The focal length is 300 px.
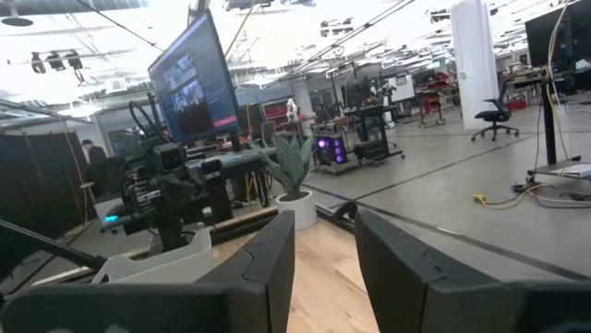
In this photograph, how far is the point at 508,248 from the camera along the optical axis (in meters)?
1.946

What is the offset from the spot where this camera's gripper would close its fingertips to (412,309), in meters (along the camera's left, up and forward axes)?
(-0.014, -0.012, -0.045)

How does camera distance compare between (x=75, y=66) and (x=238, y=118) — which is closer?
(x=238, y=118)

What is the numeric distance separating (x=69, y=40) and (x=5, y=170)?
1821 mm

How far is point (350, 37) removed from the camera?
523.9 centimetres

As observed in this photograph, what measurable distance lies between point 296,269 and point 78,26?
476.4cm

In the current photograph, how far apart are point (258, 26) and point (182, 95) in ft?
13.300

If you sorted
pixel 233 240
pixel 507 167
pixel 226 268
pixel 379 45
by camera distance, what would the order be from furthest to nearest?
pixel 379 45, pixel 507 167, pixel 233 240, pixel 226 268

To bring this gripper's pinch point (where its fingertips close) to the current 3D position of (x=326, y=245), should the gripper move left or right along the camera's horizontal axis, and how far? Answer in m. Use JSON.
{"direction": "right", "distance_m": 0.051}

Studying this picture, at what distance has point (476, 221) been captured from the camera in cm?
239.4

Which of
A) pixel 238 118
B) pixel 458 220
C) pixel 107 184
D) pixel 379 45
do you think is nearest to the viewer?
pixel 238 118

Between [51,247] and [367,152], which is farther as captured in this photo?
[367,152]

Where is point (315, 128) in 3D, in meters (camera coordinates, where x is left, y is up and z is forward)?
(-0.329, 0.699, 5.237)

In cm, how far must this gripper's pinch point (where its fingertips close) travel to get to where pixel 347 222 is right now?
59.8

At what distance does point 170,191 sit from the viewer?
56.2 centimetres

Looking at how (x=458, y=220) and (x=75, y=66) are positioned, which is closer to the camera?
(x=458, y=220)

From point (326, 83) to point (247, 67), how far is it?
1.403 meters

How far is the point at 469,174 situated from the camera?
357.2 cm

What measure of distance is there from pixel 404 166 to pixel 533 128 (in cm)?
242.2

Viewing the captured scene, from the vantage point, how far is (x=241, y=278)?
2.34 inches

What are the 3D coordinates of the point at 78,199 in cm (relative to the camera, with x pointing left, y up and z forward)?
(296.8, -42.1, 403.2)

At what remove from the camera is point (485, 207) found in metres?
2.601

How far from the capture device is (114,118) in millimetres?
4313

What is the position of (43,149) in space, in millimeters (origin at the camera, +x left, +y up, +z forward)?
(3182, 238, 3734)

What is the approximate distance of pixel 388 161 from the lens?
499.6 centimetres

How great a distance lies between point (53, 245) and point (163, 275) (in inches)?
13.11

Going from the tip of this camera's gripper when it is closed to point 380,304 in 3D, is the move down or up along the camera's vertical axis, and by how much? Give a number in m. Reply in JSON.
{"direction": "down", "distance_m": 0.019}
